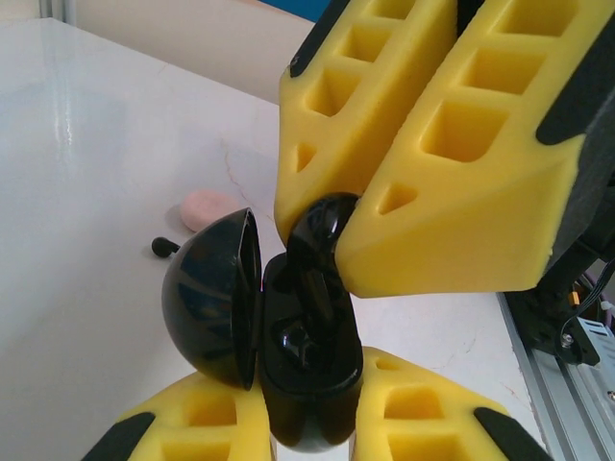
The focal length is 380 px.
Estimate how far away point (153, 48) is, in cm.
65.6
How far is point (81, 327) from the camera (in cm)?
21.3
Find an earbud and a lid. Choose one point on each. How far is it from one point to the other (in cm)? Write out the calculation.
Earbud: at (163, 247), depth ~ 27.0 cm
Lid: at (212, 280), depth ~ 6.7 cm
Offset in the image plane ~ 8.7 cm
Depth offset = 27.0 - 6.7 = 20.3 cm
Total distance = sqrt(offset in the image plane**2 + depth offset**2) = sqrt(8.7**2 + 20.3**2) = 22.1 cm
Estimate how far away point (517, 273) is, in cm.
6.6
